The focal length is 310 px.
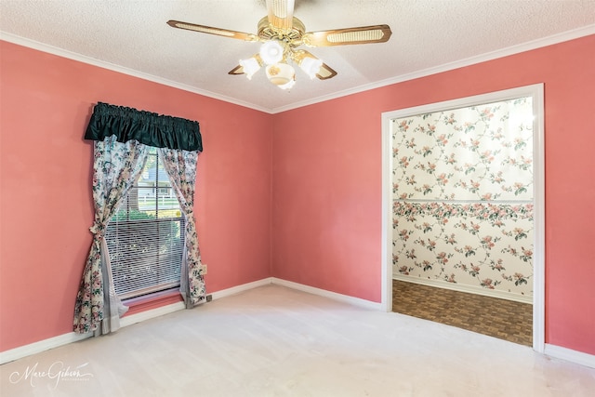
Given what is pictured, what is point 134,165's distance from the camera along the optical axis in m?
2.92

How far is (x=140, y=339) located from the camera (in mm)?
2650

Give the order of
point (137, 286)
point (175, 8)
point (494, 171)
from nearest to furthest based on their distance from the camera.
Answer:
1. point (175, 8)
2. point (137, 286)
3. point (494, 171)

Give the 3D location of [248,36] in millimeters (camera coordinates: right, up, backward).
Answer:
(-280, 929, -1763)

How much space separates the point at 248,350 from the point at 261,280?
177 cm

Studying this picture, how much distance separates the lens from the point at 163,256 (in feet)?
10.7

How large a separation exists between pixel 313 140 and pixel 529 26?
2.30 m

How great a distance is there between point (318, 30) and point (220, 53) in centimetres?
88

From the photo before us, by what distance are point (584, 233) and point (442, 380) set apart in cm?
151

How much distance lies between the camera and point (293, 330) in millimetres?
2840

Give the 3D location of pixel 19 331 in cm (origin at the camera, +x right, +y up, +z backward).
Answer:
(-214, -102, -236)

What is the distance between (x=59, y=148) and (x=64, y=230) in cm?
68

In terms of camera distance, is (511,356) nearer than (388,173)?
Yes

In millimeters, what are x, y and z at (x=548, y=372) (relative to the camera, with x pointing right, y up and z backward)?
(1772, -1225, -2162)

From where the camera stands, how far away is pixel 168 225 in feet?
10.8

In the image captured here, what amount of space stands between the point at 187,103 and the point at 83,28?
126 centimetres

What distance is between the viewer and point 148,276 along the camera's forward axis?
124 inches

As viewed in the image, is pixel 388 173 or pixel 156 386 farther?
pixel 388 173

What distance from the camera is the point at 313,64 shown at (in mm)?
1861

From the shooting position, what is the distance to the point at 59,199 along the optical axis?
255cm

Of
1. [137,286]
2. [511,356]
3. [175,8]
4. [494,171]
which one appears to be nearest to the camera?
[175,8]

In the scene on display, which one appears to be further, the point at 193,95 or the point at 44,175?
the point at 193,95

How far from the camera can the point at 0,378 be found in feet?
6.88
